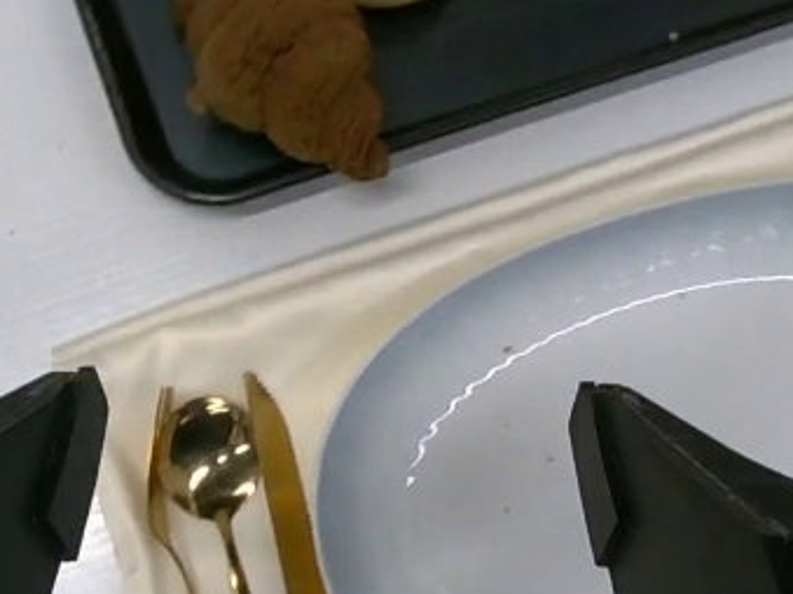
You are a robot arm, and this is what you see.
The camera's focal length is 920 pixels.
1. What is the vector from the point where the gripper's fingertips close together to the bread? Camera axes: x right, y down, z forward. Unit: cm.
(-2.5, -10.2, 18.4)
